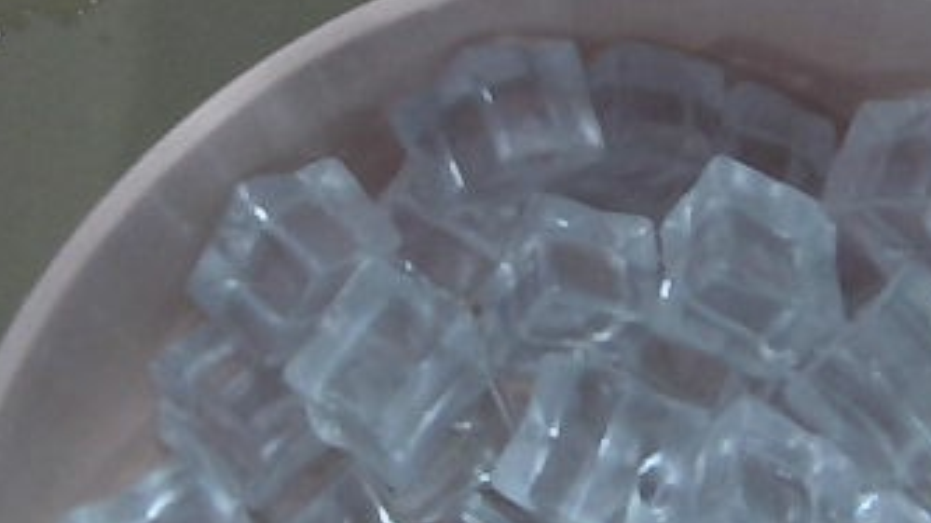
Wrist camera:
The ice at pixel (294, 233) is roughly 3.0cm across.
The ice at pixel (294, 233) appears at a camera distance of 19.8cm.
